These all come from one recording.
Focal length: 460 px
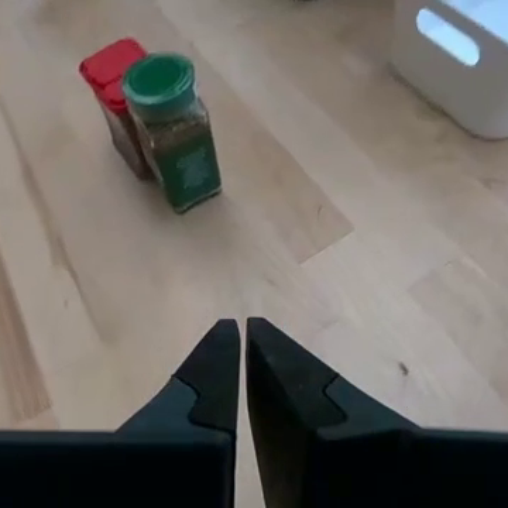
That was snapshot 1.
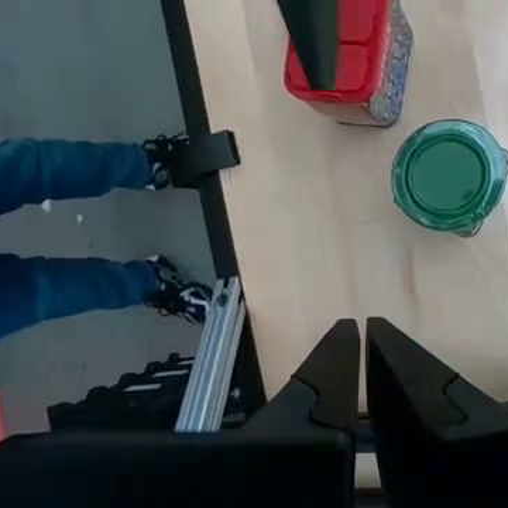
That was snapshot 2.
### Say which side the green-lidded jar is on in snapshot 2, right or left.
right

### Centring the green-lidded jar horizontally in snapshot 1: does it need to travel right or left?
right

